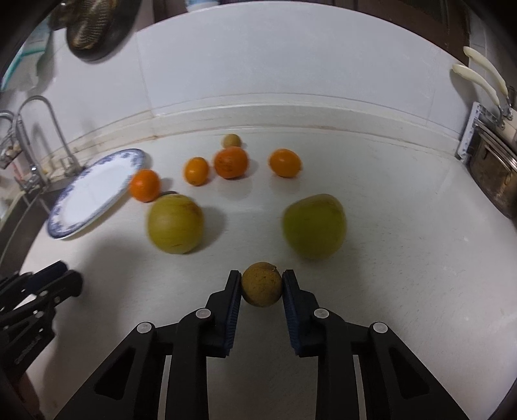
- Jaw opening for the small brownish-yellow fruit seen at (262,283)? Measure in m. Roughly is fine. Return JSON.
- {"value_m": 0.02}
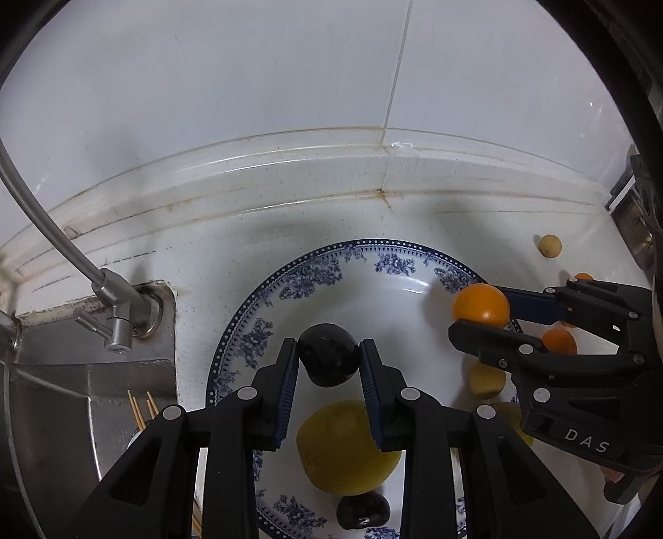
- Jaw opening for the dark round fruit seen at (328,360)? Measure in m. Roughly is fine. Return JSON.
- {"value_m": 0.03}
